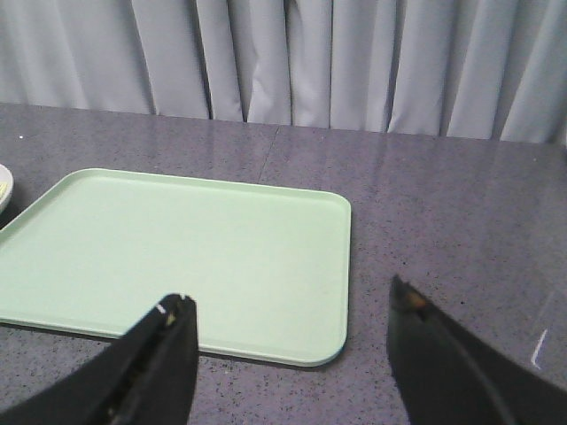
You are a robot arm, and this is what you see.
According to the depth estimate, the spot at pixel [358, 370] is 35 cm from the camera.
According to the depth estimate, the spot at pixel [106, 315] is 39 cm from the camera.
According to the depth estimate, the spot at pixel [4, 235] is 48 cm from the camera.
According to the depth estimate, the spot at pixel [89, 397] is 7 cm from the camera.
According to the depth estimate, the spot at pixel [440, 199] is 57 cm from the camera.
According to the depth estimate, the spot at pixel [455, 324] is 9 cm from the camera.
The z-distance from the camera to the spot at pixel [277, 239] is 49 cm.
